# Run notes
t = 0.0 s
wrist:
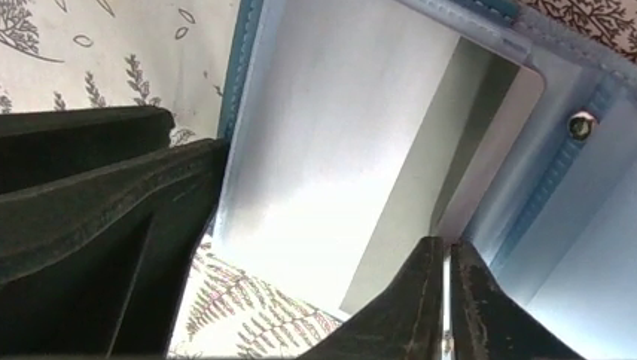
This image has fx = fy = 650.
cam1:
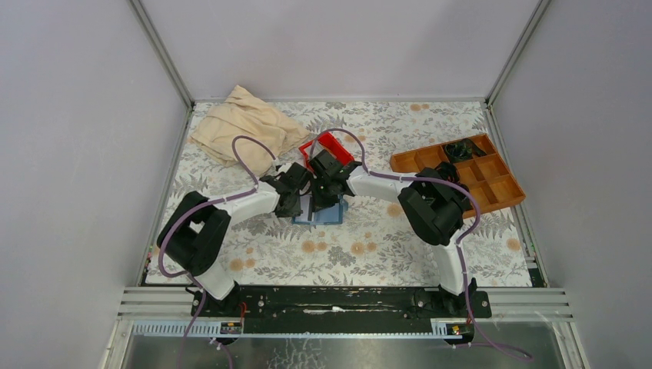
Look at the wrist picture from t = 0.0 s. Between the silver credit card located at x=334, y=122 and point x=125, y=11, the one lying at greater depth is point x=125, y=11.
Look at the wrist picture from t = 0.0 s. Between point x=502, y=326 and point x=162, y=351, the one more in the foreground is point x=502, y=326.
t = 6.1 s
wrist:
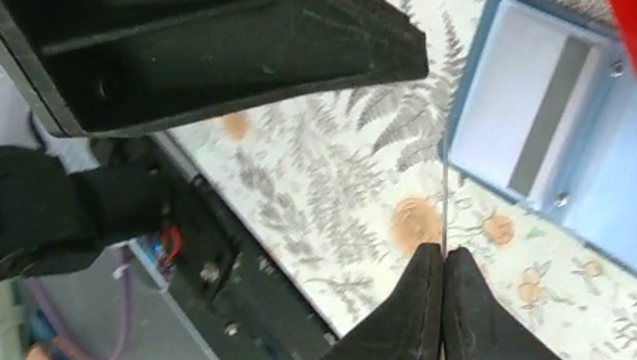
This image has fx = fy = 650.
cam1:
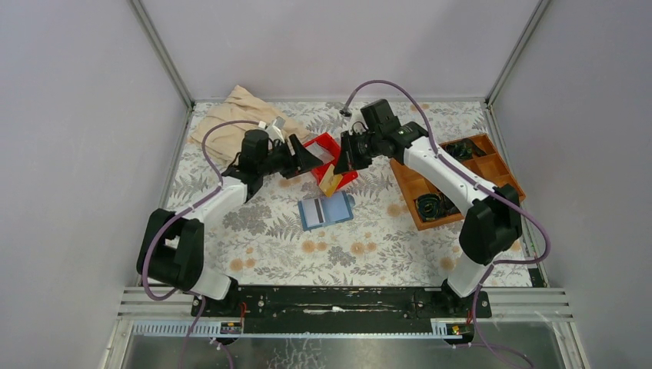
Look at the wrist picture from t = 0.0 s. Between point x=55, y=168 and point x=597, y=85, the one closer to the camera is point x=597, y=85.
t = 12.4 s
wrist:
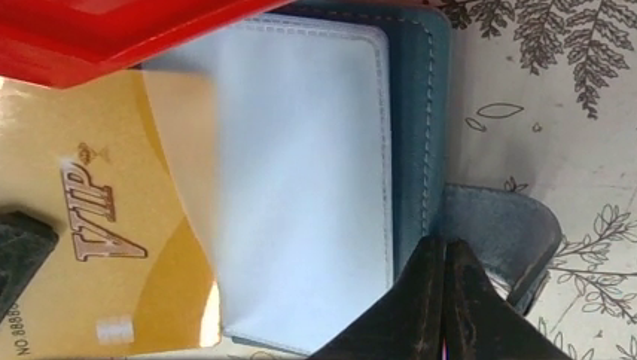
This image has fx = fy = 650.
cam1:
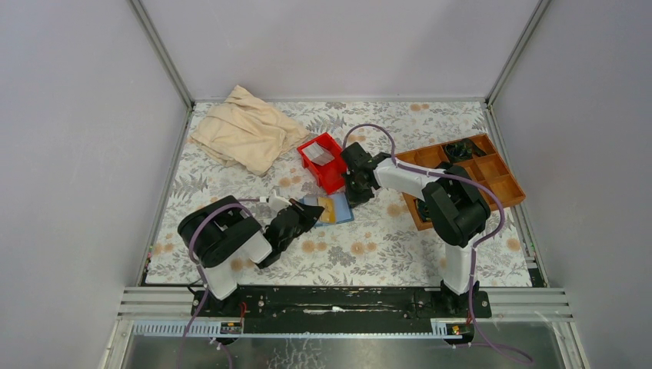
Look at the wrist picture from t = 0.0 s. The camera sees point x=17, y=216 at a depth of 112 mm.
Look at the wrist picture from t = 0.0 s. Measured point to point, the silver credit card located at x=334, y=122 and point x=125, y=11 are 67 mm apart.
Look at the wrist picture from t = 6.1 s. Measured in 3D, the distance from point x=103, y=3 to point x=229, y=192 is 370 mm.
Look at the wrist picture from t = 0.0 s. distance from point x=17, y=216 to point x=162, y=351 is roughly 59 mm
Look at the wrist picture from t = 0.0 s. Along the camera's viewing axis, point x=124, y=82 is 191 mm out.
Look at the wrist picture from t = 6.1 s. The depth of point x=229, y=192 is 516 mm.
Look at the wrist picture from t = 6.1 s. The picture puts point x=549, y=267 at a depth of 332 mm.
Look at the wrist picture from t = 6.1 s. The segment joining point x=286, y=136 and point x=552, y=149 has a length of 206 mm.
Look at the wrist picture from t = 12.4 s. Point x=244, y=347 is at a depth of 189 mm.
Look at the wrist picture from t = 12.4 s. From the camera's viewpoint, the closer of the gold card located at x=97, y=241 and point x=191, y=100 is point x=191, y=100.
